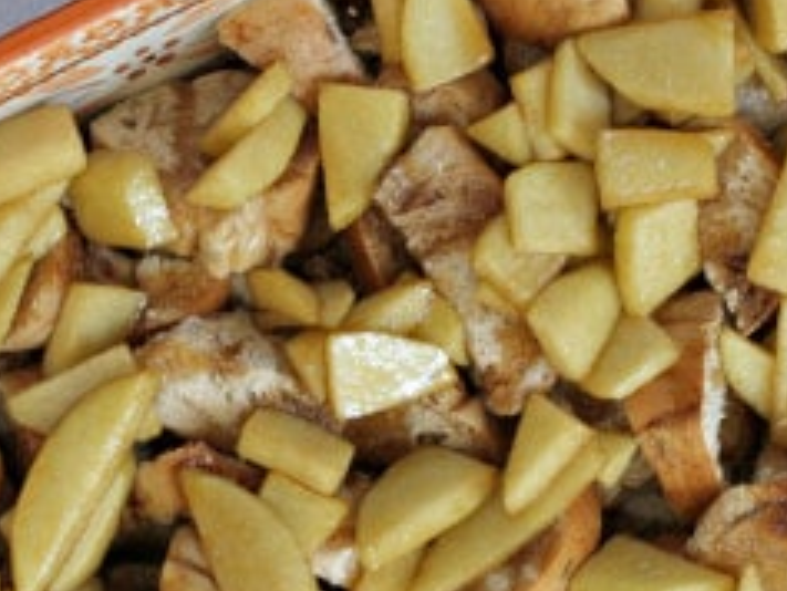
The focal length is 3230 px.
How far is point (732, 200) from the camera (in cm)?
68.7
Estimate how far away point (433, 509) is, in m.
0.675
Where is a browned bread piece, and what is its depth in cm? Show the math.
Location: (443, 253)
Endpoints: (416, 137), (519, 410)
Size in pixels = √((519 − 416)² + (410 − 137)²) = 292 px
Real size ≈ 6.2 cm
Distance from the camera = focal length × real size ÷ size in pixels = 3230 × 6.2 ÷ 292 = 68.6 cm
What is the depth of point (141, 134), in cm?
68.4
